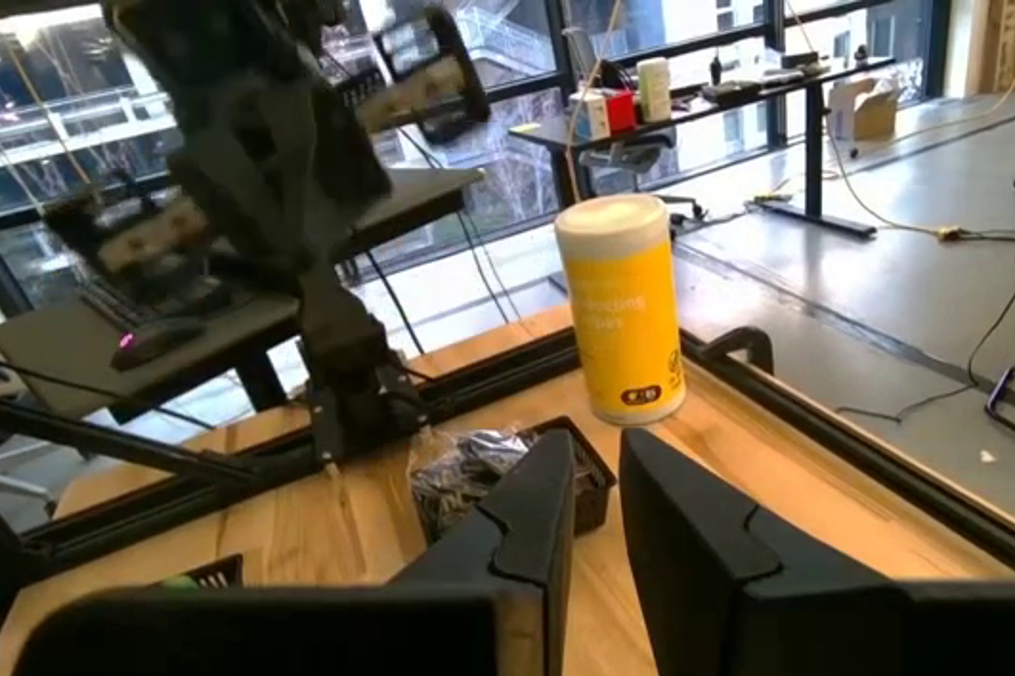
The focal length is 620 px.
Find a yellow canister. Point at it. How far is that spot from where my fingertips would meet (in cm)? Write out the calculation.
Where the fingertips would meet: pixel (606, 449), depth ≈ 10.9 cm
Yellow canister: pixel (612, 230), depth ≈ 54.6 cm
Forward = object depth − fingertip depth = 54.6 − 10.9 = 43.7 cm
Right of the fingertips ≈ 4.8 cm
Down from the fingertips ≈ -11.9 cm
Distance = √(forward² + right² + down²) = √(43.7² + 4.8² + (-11.9)²) = 45.5 cm
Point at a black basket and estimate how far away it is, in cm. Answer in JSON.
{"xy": [595, 476], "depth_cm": 51.0}
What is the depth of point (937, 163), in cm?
360.5
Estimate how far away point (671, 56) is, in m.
3.75
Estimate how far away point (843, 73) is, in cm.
255.4
